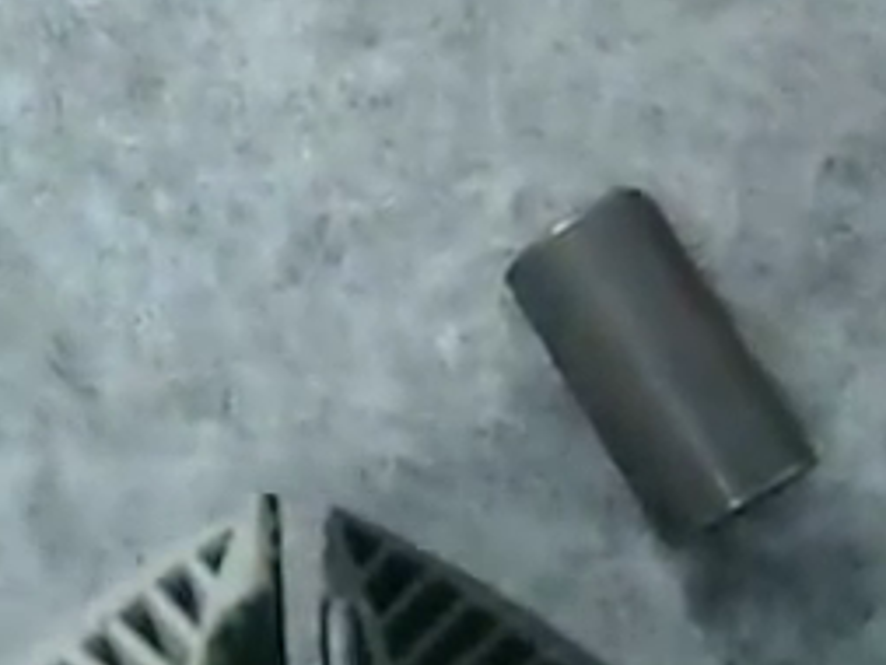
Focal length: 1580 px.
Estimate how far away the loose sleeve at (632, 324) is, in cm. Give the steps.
Real span: about 3.4 cm
Edge pixels: (568, 222), (747, 506)
Apparent span = sqrt((747 - 568)^2 + (506 - 222)^2) = 336 px
Distance from the camera = focal length * real span / apparent span = 1580 * 3.4 / 336 = 16.0 cm
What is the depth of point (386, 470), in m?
0.167
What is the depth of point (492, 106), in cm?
18.0
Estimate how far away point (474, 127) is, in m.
0.179
